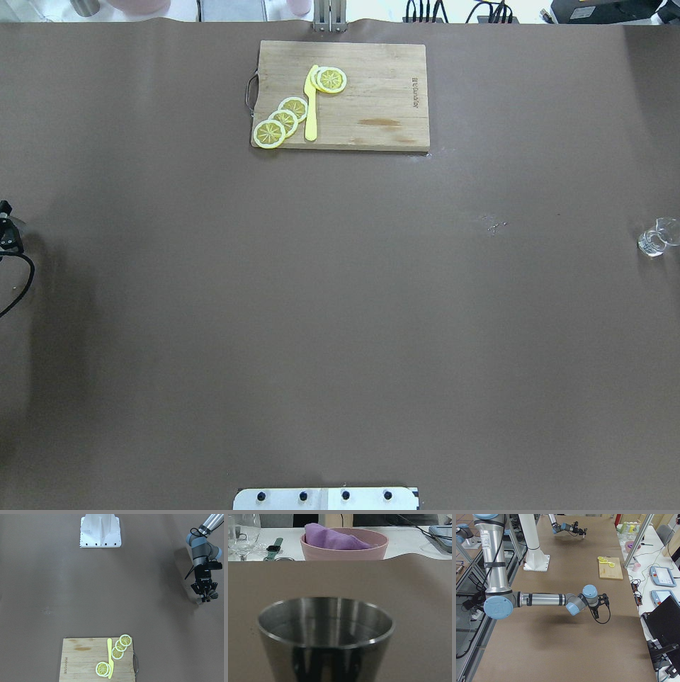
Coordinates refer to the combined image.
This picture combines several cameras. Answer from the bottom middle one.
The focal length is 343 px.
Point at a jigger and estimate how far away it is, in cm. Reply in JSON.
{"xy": [326, 661], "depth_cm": 17.0}
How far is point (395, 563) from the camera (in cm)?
57.6
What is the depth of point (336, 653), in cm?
16.8
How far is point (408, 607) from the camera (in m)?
0.428
